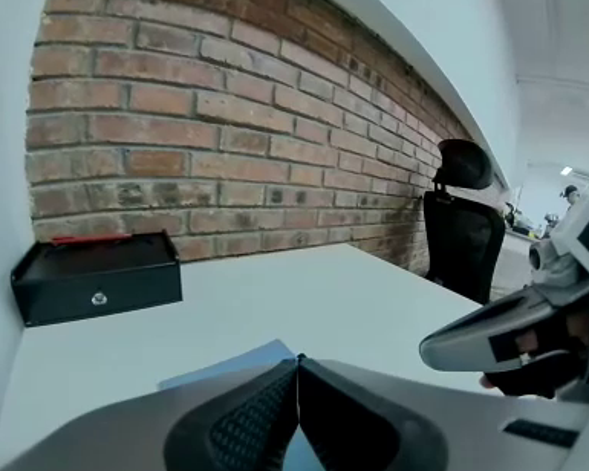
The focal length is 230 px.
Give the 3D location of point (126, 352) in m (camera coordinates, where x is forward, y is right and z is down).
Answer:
(0.219, -0.200, 0.137)

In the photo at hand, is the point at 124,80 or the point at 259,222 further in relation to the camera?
the point at 259,222

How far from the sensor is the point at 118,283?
0.269m

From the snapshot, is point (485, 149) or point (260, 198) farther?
point (485, 149)

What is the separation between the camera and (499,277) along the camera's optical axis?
131.1cm

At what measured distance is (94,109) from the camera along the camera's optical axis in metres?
0.287

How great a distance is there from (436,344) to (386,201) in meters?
0.821

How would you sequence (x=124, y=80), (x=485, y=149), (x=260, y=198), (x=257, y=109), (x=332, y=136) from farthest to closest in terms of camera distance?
1. (x=485, y=149)
2. (x=332, y=136)
3. (x=260, y=198)
4. (x=257, y=109)
5. (x=124, y=80)

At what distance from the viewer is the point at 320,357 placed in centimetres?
27.1

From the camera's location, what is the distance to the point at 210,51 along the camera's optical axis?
371 millimetres

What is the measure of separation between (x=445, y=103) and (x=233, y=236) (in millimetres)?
1286

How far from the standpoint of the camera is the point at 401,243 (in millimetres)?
1083

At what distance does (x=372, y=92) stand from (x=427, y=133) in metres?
0.485

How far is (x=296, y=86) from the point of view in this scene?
509 mm

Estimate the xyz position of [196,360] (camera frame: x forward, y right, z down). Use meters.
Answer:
(0.236, -0.114, 0.145)

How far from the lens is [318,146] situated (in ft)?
1.984

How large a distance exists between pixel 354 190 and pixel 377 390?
72.8 cm

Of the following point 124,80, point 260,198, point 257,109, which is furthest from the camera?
point 260,198

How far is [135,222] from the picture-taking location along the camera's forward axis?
0.383 m

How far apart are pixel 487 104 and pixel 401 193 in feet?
2.823

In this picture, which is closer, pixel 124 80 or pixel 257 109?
pixel 124 80

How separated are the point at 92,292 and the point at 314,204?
548 millimetres

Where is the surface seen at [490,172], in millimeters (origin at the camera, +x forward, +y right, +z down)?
(650, 673, -226)
